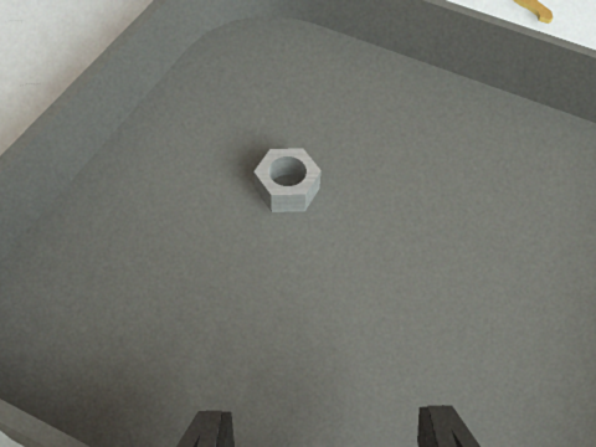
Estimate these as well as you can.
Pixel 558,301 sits 16.7 cm from the camera.
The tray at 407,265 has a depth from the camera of 17.2 cm.
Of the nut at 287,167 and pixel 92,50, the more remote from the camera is pixel 92,50.
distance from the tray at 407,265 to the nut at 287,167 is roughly 4.4 cm
